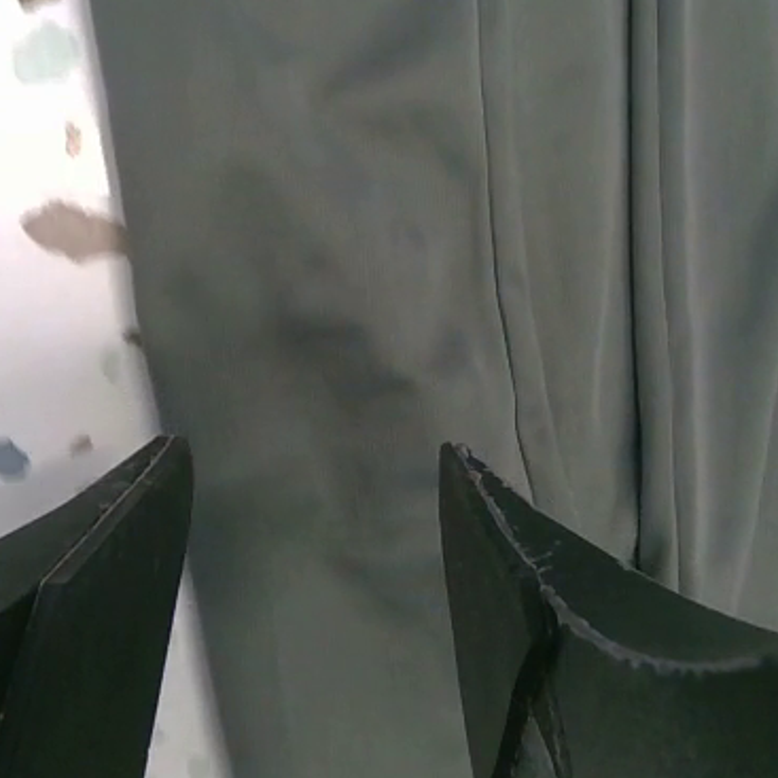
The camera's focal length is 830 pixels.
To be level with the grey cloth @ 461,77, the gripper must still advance 0.113 m.
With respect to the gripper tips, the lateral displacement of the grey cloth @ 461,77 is 0.036 m right.
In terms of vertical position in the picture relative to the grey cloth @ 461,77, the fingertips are further down.
